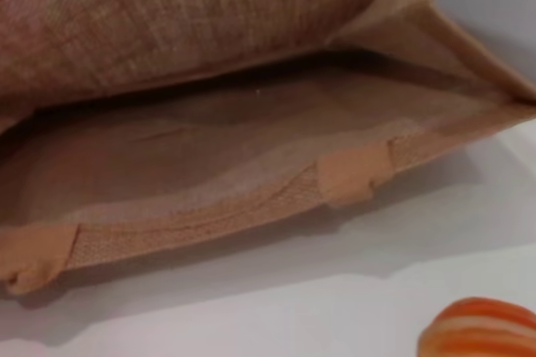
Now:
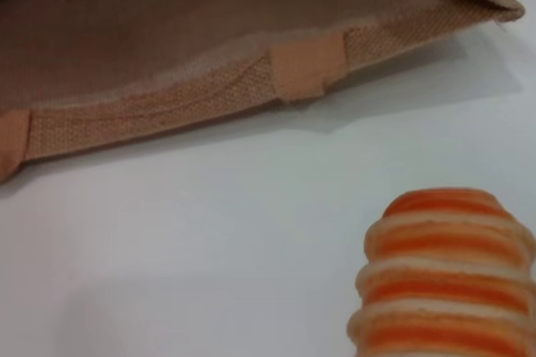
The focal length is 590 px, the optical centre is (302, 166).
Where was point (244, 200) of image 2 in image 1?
[285, 303]
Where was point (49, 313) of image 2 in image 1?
out of view
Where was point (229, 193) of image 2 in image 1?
[271, 295]
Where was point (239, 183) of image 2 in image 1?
[280, 286]
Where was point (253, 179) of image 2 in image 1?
[294, 283]
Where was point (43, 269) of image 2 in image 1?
out of view
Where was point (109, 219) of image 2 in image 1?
[159, 320]
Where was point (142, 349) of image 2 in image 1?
out of view
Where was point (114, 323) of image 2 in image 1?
out of view
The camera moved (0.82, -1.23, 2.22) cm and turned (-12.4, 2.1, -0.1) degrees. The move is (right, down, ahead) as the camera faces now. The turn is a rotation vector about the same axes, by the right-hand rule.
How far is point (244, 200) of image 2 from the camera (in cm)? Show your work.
Same point in image 1: (285, 303)
Lens distortion: small
Corrected for the turn = (285, 303) rotated by (12.4, -2.1, 0.1) degrees = (264, 173)
Shift in y = 173 − 200 = -27 px
Pixels from centre = 173 − 166 = 7 px
Depth = (focal length × move down − pixels from centre × move ahead) ÷ shift = (590 × (-1.23) − 7 × 2.22) ÷ (-27) = (-725.7 − 15.54) ÷ (-27) = -741.24 ÷ (-27) = 27.5 cm
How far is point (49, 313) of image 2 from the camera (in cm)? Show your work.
Same point in image 1: out of view, so can't triangulate
Depth ≈ 23.4 cm
